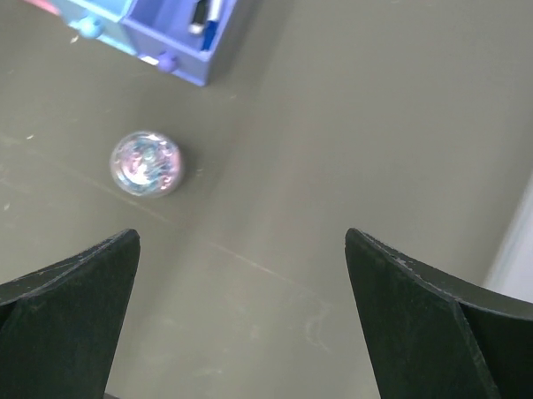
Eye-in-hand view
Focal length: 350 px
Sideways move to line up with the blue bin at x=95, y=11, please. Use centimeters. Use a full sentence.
The side offset from the fingertips to the blue bin at x=95, y=11 works out to 11.9 cm left.

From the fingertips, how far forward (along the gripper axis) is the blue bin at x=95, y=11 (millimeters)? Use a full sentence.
The forward distance from the fingertips along the tool axis to the blue bin at x=95, y=11 is 205 mm.

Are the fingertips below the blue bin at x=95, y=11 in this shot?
Yes.

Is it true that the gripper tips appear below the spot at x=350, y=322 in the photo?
No.

